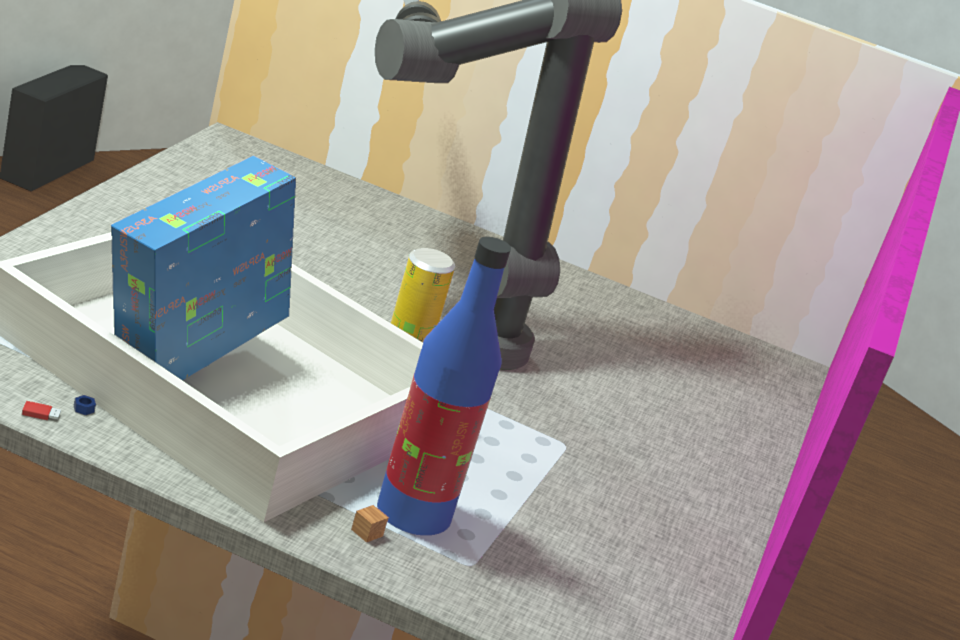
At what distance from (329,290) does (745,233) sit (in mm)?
616

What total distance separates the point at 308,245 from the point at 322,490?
542mm

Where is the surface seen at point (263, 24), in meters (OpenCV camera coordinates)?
(-0.301, -0.411, 2.223)

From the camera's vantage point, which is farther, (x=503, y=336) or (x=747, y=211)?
(x=747, y=211)

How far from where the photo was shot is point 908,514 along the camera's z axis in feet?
12.369

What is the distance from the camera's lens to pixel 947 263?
13.717 feet

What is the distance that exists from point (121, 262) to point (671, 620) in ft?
2.074

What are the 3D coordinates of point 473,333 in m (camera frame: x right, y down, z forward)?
(-0.006, 0.012, 1.459)

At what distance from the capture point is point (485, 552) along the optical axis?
1551 millimetres

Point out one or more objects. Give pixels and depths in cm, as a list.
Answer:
- box [205,267]: 158.0 cm
- nut [84,405]: 156.9 cm

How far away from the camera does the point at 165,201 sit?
157.5 centimetres

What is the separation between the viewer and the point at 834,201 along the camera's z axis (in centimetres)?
204.6

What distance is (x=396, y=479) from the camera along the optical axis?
153.1 cm

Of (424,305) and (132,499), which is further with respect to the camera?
(424,305)

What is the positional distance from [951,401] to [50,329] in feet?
10.204

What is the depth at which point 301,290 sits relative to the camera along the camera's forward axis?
1793 millimetres

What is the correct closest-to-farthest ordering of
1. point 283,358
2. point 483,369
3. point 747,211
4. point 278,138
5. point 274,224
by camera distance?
point 483,369 < point 274,224 < point 283,358 < point 747,211 < point 278,138

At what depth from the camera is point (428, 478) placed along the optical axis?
1515 mm
